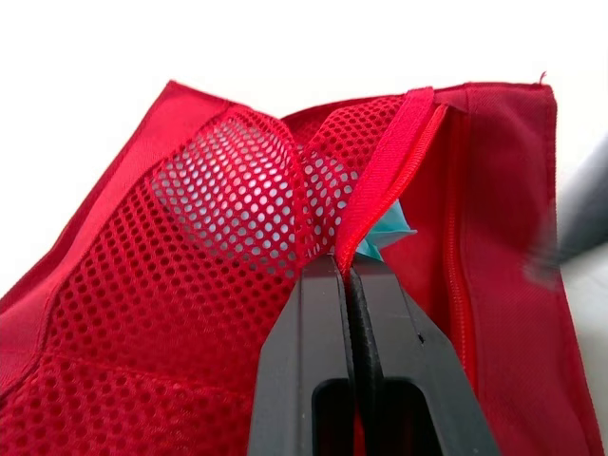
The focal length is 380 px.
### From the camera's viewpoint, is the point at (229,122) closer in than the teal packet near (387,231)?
no

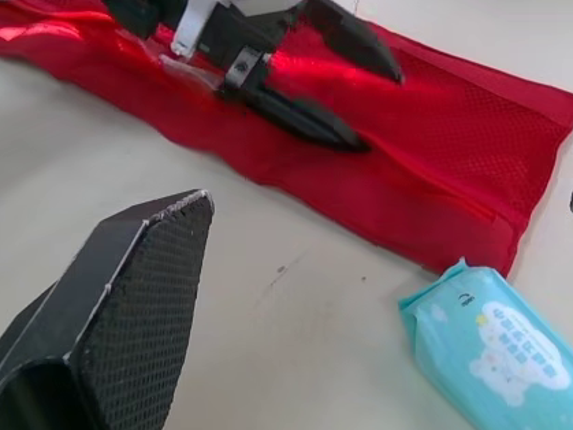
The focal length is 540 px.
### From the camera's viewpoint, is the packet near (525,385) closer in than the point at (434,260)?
yes

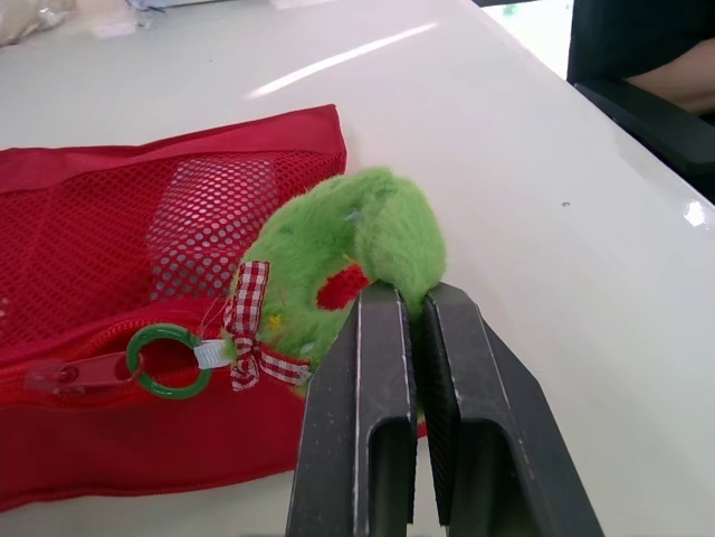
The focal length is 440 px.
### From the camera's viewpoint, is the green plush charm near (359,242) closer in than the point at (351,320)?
no

